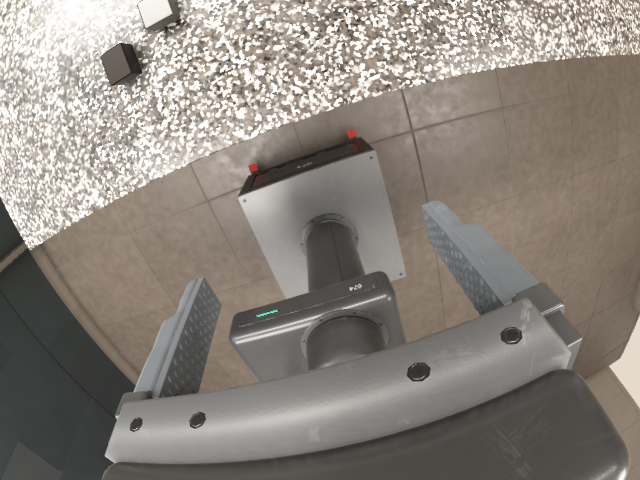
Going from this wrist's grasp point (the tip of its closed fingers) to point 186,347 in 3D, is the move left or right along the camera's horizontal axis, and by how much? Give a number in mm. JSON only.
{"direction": "left", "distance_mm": 51}

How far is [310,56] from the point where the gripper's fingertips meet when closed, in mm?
289

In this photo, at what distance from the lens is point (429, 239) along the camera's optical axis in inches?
5.77

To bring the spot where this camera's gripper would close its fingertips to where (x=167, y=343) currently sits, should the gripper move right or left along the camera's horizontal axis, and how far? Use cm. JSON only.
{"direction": "left", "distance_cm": 5.8}

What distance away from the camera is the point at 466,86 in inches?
44.64

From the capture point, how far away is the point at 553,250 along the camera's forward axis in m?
1.559

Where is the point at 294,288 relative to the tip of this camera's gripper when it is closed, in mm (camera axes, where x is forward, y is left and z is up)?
(1020, 91, -169)

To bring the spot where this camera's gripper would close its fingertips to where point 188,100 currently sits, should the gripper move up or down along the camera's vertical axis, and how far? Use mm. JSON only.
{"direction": "up", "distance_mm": 181}

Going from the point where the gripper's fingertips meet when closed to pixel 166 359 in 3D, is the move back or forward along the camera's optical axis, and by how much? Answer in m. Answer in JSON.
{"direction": "back", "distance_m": 0.048}

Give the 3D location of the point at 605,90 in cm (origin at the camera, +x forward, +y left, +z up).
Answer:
(111.1, -153.6, 80.4)

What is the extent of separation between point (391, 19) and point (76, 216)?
528 millimetres

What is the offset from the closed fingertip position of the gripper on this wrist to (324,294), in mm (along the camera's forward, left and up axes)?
(458, -11, -96)

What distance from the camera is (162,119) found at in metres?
0.356

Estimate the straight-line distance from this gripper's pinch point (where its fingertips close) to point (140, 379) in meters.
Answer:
0.095

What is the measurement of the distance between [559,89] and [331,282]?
144.4 cm

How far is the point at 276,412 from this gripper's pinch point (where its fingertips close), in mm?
98

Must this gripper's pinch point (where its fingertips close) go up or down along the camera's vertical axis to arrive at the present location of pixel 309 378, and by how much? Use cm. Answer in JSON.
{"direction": "down", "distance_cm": 2.1}

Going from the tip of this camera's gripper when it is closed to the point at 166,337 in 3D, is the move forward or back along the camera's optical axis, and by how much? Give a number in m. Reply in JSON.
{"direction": "back", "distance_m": 0.037}

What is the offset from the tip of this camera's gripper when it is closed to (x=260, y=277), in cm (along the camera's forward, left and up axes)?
(134.6, 27.9, -16.8)

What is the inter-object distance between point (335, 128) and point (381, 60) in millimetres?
886
